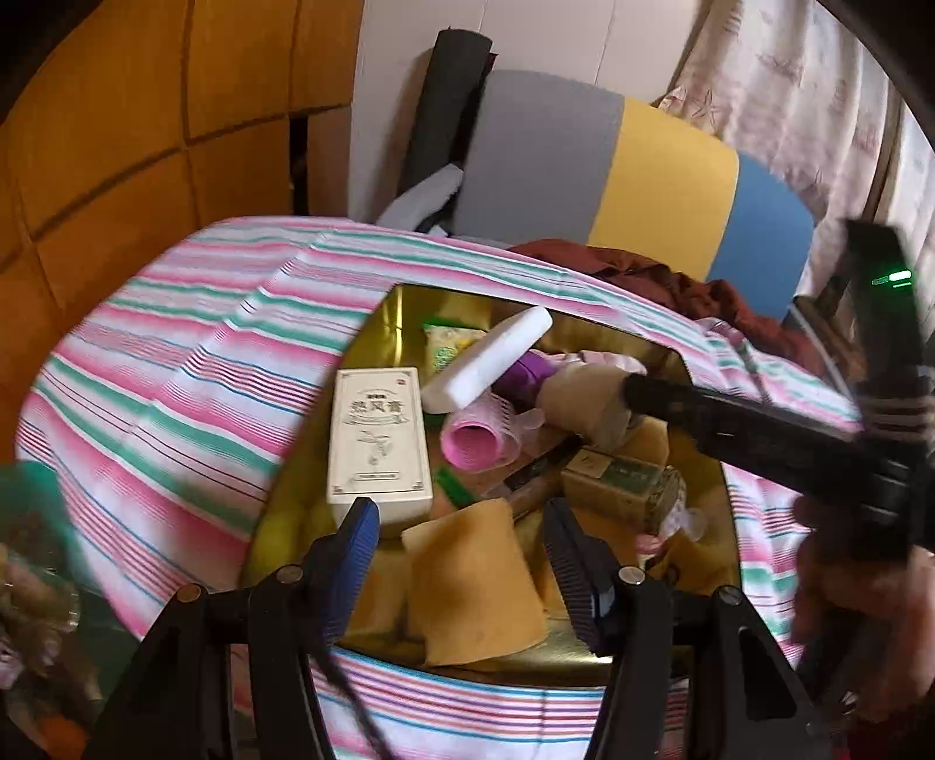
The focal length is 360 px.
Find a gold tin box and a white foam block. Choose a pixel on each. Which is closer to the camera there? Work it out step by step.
Gold tin box: at (374, 334), depth ~ 27.7 cm
White foam block: at (488, 366), depth ~ 21.3 cm
Compare the depths: 21.3 < 27.7
Answer: white foam block
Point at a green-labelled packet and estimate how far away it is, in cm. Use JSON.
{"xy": [623, 477], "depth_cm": 19.5}
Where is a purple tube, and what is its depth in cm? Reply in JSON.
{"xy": [526, 375], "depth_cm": 25.7}
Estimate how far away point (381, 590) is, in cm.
18.5
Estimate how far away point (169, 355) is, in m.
0.275
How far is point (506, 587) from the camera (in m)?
0.143
